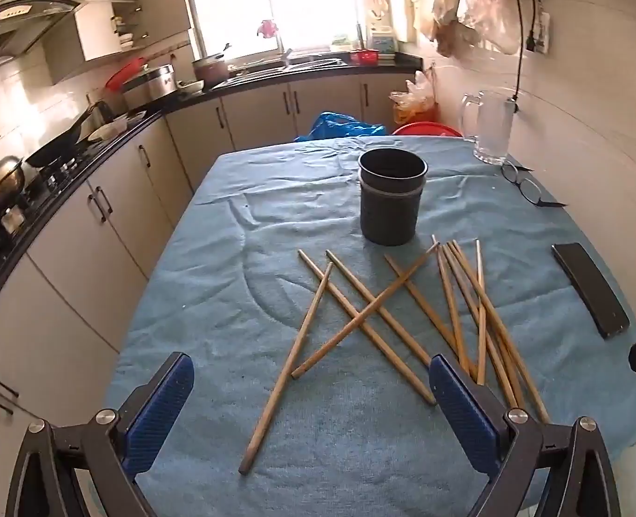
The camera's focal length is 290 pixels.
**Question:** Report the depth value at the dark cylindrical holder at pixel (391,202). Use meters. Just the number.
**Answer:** 0.307

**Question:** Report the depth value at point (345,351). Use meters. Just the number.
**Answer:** 0.258

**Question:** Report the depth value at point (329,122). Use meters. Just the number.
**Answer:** 0.947

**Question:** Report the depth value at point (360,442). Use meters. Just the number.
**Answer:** 0.192

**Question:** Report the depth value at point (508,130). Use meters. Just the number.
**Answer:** 0.459

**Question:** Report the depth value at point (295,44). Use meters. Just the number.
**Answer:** 1.552

